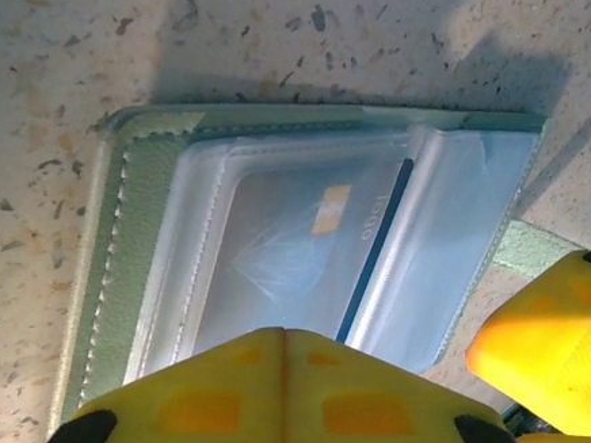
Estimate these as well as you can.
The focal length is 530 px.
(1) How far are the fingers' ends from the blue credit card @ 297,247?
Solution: Around 2.2 cm.
